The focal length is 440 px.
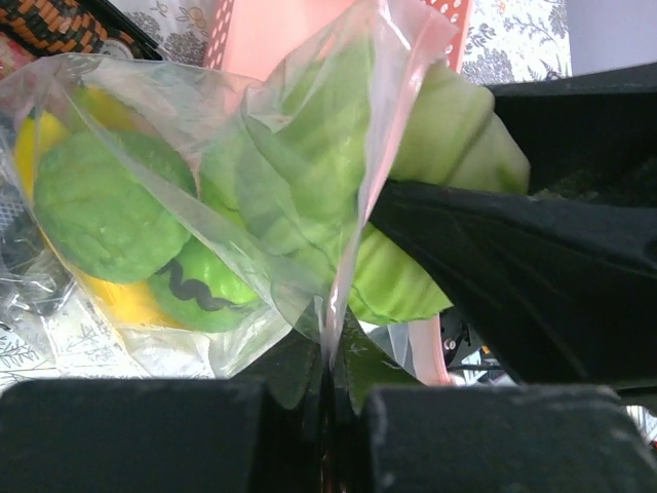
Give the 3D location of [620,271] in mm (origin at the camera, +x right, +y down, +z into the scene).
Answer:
(61, 5, 91)

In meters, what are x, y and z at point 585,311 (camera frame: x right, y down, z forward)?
(0.063, 0.016, 0.106)

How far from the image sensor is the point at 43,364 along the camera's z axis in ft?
1.02

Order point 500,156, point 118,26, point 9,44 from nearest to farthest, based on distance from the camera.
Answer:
1. point 500,156
2. point 9,44
3. point 118,26

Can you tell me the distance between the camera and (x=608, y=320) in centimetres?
10.3

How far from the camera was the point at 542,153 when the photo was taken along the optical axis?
5.57 inches

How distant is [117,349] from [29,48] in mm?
210

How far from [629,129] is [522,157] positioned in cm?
2.9

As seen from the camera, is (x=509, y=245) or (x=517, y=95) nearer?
(x=509, y=245)

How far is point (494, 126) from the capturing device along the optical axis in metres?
0.13

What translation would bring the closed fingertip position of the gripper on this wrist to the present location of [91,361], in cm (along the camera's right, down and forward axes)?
(-17.6, 6.5, 17.9)

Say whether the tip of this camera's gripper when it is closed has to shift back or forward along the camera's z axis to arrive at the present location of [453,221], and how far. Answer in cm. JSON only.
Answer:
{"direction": "back", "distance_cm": 3.6}

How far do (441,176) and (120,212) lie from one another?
0.454 ft

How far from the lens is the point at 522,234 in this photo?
10.1 cm

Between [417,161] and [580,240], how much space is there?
0.05 meters

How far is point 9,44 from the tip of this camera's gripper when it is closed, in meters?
0.25

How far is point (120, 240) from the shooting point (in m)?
0.19

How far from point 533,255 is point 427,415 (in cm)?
8.4

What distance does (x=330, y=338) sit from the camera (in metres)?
0.10

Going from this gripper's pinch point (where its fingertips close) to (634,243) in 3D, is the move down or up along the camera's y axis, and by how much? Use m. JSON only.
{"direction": "up", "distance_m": 0.021}

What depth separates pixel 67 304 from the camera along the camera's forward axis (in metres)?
0.30

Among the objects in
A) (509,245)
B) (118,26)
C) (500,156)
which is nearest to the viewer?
(509,245)

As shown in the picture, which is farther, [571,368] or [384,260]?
[384,260]

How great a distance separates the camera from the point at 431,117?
0.409 ft

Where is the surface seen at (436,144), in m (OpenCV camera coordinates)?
(0.030, -0.028, 0.122)

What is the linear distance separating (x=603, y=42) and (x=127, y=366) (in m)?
0.74
